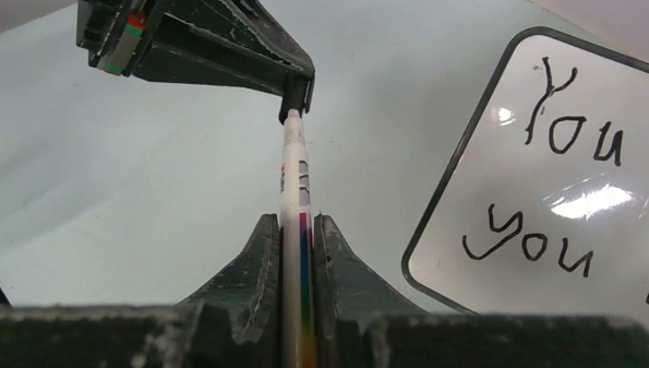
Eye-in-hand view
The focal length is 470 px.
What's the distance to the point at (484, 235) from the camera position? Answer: 13.8 in
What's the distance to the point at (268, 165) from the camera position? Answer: 17.8 in
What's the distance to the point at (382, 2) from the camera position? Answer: 24.6 in
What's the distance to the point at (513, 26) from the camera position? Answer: 24.4 in
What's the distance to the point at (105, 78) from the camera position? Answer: 19.4 in
